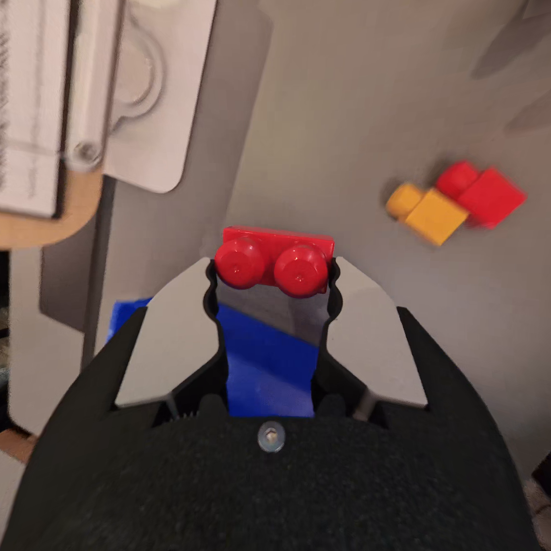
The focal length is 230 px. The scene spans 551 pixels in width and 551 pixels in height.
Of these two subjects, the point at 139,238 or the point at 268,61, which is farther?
the point at 139,238

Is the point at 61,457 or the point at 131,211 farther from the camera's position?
the point at 131,211

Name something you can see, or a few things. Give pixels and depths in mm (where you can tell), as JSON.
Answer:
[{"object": "yellow single-stud block", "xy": [426, 213], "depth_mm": 201}, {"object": "red two-stud block", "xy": [275, 261]}, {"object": "red single-stud block", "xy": [483, 195], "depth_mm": 189}]

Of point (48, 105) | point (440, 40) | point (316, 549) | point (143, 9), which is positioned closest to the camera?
point (316, 549)

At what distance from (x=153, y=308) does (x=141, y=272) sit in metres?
0.271

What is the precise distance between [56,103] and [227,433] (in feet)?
0.678

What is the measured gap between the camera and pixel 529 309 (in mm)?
223

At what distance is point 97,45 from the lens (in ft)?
0.433

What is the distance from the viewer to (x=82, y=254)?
33.7 centimetres

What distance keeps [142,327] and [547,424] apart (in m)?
0.389

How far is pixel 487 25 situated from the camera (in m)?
0.191

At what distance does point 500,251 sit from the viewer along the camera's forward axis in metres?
0.220

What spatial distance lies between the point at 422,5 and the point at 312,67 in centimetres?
9.8

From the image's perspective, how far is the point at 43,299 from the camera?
1.226 ft

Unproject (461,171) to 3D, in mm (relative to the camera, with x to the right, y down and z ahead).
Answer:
(155, -87, 192)

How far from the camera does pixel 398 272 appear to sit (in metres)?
0.244

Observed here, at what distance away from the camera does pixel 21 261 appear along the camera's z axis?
369mm

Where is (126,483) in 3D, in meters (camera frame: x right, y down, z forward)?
(-0.027, 0.038, 0.042)
